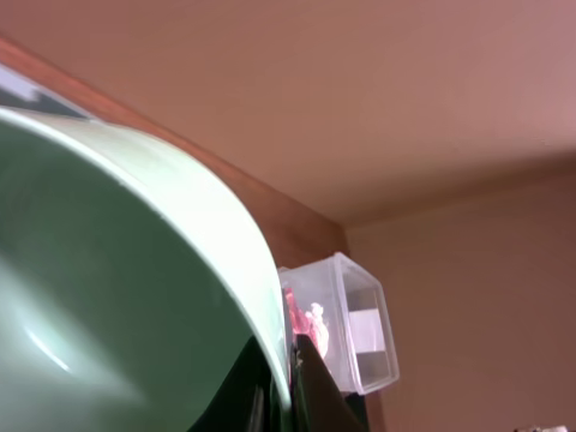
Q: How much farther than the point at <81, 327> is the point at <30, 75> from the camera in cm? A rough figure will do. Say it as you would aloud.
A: Fourteen centimetres
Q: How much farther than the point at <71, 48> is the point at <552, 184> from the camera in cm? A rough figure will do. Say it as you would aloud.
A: Sixty centimetres
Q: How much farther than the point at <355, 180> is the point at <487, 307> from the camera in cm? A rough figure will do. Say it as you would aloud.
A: Twenty-one centimetres
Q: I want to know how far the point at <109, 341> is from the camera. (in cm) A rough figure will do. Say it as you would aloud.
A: Fourteen centimetres
